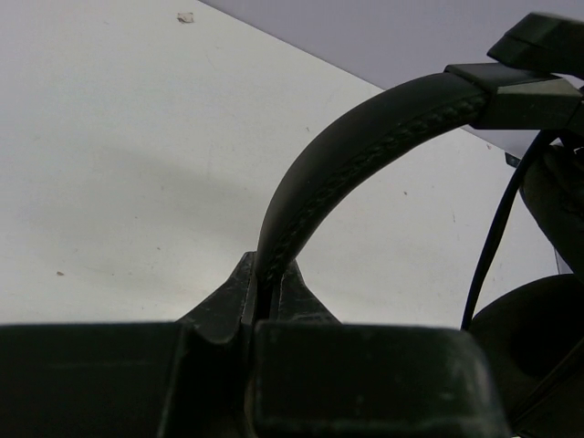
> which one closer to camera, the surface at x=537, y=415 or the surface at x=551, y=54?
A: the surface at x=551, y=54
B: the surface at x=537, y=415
A: the surface at x=551, y=54
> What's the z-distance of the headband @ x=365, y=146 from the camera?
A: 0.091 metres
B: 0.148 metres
A: 0.091 metres
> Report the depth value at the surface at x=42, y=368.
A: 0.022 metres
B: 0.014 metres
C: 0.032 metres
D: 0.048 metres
C: 0.032 metres
